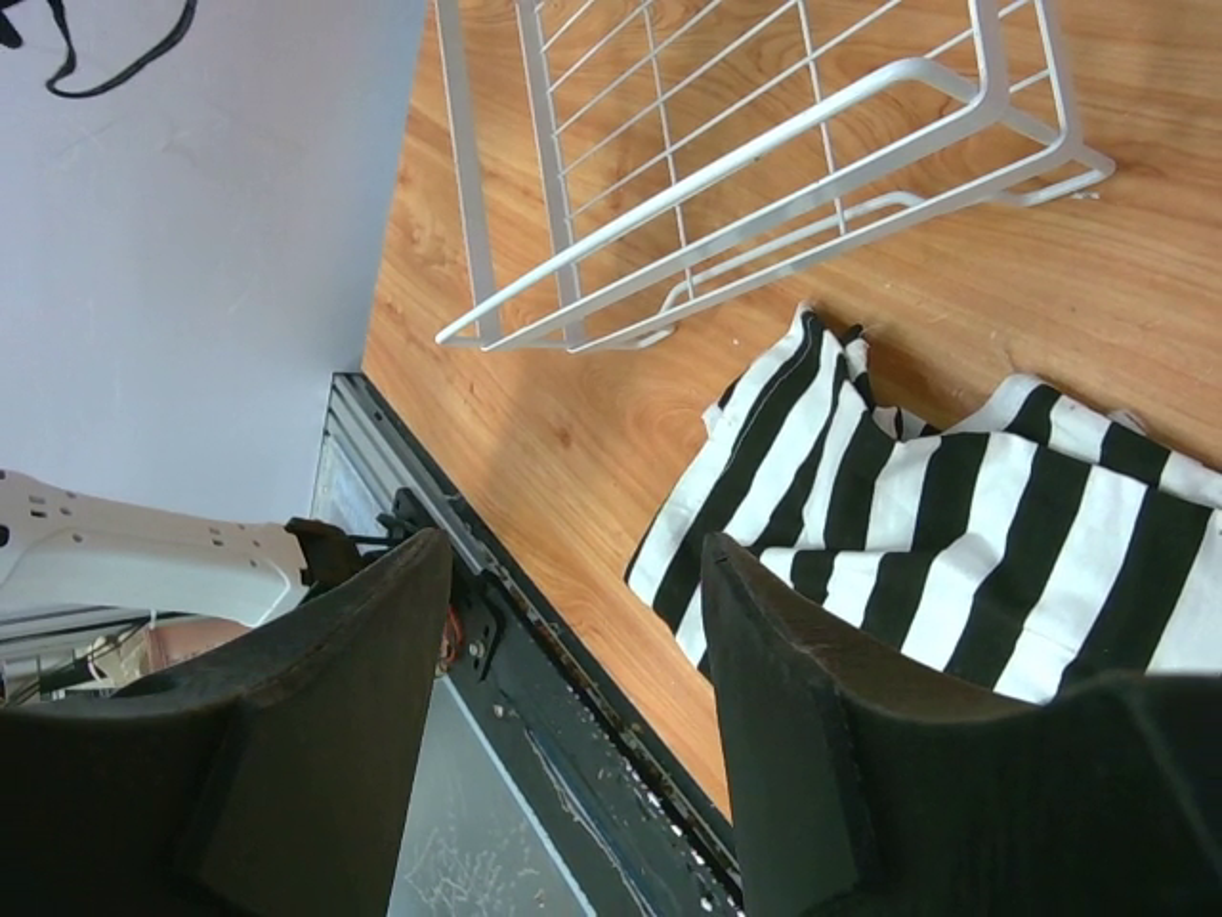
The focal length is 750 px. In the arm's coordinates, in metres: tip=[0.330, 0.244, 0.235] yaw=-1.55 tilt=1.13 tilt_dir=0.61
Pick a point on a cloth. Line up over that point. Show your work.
Cloth: pixel (1028, 549)
Going straight down, the gripper lands at: (998, 498)
Gap right in the image ≈ 0.011 m
Gap up in the image ≈ -0.018 m
Image right, in the arm's axes = (cos(yaw), sin(yaw)) = (cos(-1.55), sin(-1.55)) = (0.021, -1.000)
Image up, in the arm's axes = (-sin(yaw), cos(yaw)) = (1.000, 0.021)
Move = gap right × image right + gap up × image up = 0.011 × (0.021, -1.000) + (-0.018) × (1.000, 0.021) = (-0.018, -0.011) m
New position = tip + move = (0.330, 0.244) + (-0.018, -0.011) = (0.312, 0.233) m
Distance to move = √((-0.018)² + (-0.011)²) = 0.021 m
Lined up to begin with (within 0.02 m)? 0.021 ≥ 0.02, so no
